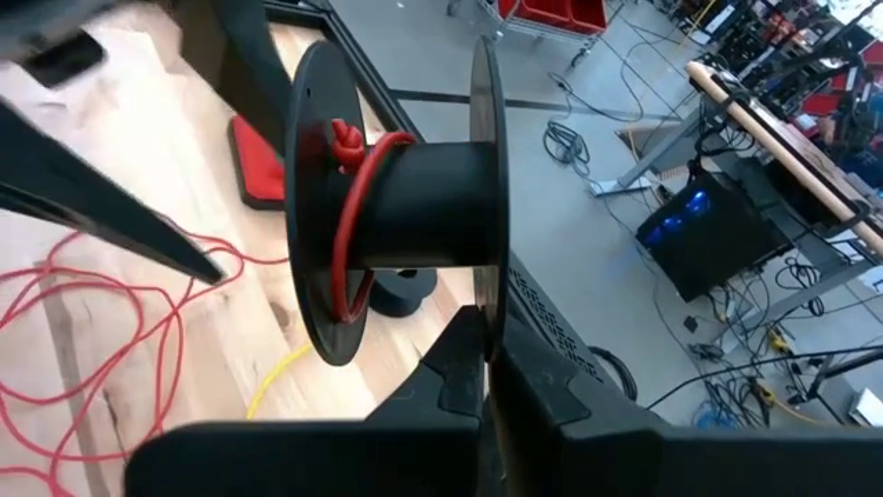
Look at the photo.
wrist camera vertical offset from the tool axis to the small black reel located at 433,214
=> 0.029 meters up.
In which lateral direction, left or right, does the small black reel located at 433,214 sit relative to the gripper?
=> Pretty sure it's left.
